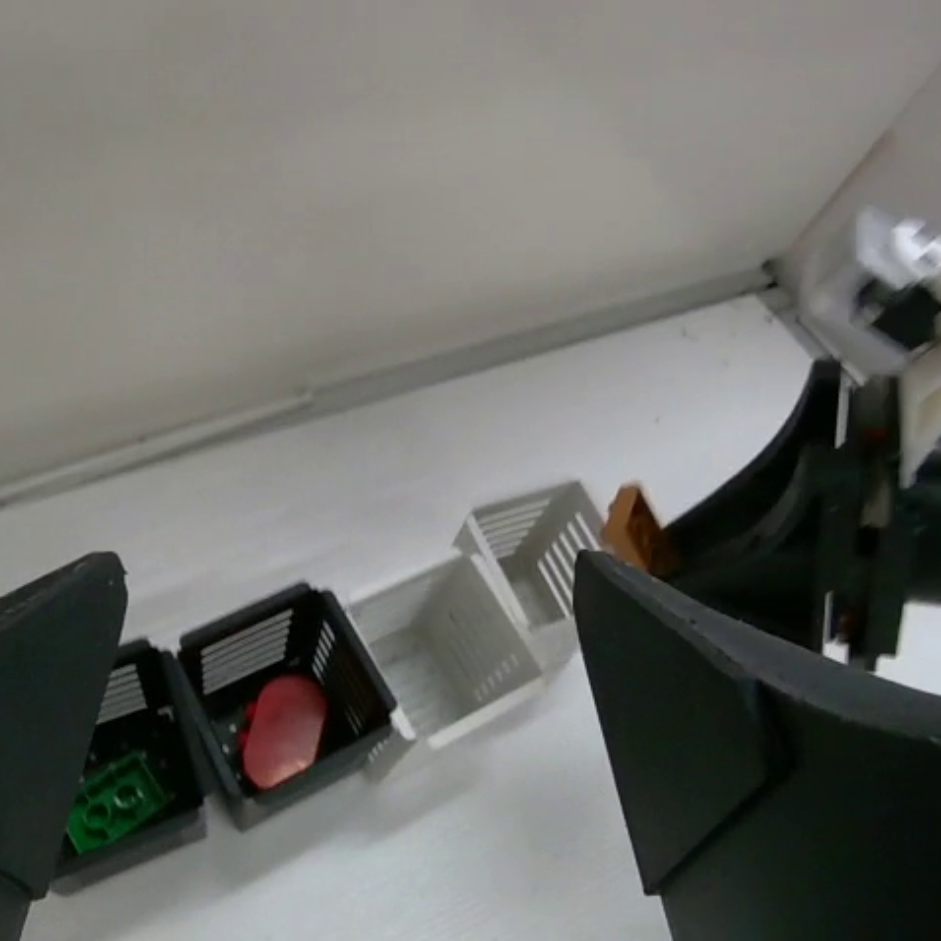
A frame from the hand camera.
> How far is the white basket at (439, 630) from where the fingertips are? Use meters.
0.336 meters.
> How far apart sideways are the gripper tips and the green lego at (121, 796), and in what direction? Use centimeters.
Left by 12.8 centimeters.
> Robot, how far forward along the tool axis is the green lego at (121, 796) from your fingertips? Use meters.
0.046 meters.
